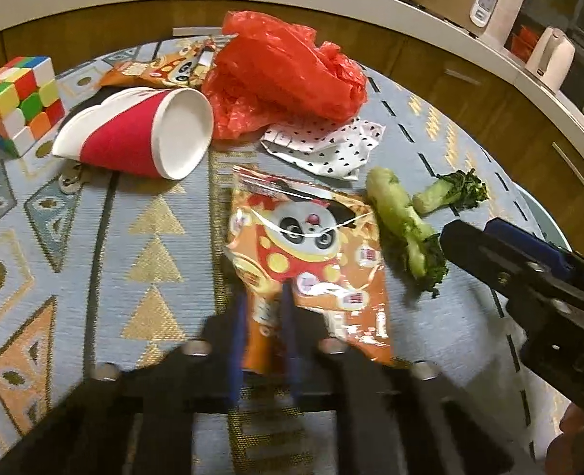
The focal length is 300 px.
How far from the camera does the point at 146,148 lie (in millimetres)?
127

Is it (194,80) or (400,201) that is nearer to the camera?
(400,201)

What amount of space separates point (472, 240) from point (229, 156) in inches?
5.78

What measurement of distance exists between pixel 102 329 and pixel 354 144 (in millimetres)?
183

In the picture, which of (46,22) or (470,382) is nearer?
(470,382)

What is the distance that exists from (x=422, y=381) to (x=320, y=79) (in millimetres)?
164

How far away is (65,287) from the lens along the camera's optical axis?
11.1 centimetres

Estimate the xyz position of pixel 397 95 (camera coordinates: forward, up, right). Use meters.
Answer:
(0.287, 0.154, 0.120)

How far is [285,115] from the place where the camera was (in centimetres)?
19.2

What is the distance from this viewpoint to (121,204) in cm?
14.4

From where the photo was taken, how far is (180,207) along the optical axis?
0.498ft

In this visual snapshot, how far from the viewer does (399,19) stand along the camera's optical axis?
34.5cm

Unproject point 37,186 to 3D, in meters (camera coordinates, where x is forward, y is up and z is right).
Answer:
(0.133, 0.029, -0.159)

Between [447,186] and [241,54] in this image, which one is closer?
[241,54]

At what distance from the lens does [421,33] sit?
1.239ft

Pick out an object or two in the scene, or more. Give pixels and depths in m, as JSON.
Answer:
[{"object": "red plastic bag", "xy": [280, 76], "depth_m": 0.166}, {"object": "spotted wrapper", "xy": [325, 144], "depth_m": 0.187}, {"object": "orange panda snack wrapper", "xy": [305, 246], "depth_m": 0.149}, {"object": "red paper cup", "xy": [141, 129], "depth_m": 0.123}]

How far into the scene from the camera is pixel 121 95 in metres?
0.155

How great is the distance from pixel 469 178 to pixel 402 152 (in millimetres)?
61
